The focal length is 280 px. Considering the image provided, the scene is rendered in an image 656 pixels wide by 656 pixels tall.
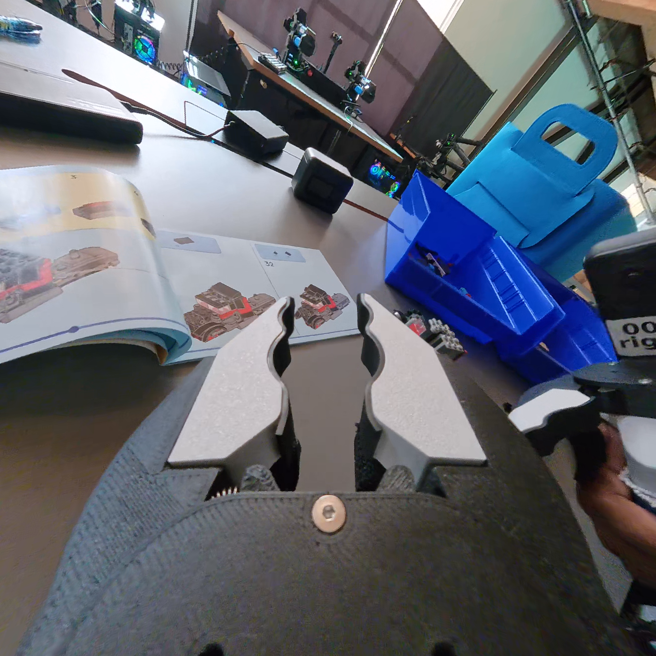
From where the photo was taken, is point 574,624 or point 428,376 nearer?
point 574,624

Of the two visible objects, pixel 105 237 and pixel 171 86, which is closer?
pixel 105 237

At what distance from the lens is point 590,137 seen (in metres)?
0.49

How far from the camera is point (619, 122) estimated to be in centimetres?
479.5

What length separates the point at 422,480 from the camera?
6.5cm

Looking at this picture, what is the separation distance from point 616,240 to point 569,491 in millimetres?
256

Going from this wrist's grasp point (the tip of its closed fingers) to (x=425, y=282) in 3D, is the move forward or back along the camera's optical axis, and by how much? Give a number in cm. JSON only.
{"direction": "forward", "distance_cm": 20.1}

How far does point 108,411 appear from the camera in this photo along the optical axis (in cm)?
13.1

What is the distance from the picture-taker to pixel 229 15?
2.41 meters

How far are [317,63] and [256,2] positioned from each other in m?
0.72

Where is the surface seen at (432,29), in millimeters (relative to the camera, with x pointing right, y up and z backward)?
(1172, 3358, -3101)

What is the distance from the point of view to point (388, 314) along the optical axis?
11.6 cm

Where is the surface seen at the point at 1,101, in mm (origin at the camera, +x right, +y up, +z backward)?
(-233, 161, -196)

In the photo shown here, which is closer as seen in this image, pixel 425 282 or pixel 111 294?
pixel 111 294

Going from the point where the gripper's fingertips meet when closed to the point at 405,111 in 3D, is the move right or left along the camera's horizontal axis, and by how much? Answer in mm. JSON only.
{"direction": "right", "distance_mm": 1016}

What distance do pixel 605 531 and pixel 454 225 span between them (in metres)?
0.53

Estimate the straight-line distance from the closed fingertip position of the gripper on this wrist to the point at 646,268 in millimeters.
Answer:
187

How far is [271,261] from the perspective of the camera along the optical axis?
274mm

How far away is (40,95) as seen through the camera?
0.21 m

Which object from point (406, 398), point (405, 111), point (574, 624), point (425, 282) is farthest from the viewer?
point (405, 111)

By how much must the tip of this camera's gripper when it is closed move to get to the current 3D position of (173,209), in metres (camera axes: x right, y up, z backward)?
(-0.138, 0.089, -0.094)

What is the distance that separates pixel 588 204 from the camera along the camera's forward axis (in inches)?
20.12

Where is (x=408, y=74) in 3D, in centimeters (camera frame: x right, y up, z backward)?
(98.0, 307.8, -333.9)

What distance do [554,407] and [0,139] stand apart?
407 millimetres

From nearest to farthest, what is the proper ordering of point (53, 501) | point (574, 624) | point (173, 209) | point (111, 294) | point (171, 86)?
point (574, 624) < point (53, 501) < point (111, 294) < point (173, 209) < point (171, 86)

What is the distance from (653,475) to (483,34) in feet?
16.77

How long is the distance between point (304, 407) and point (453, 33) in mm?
4863
